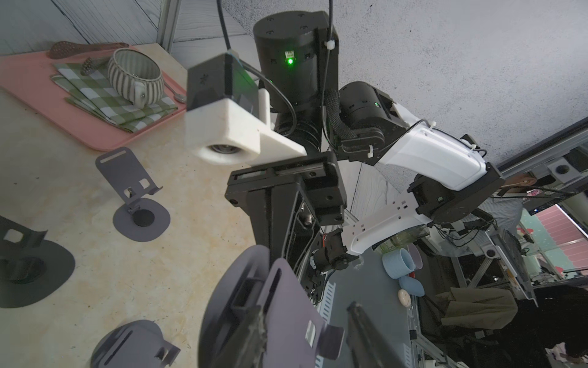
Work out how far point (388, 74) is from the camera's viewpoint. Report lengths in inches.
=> 22.0 in.
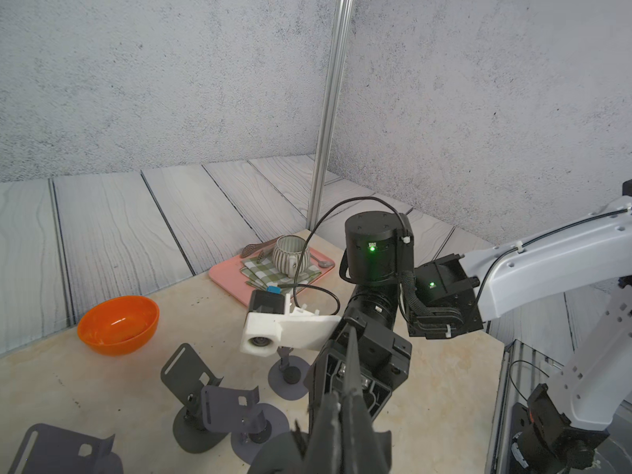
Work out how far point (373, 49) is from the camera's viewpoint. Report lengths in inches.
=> 27.6 in.
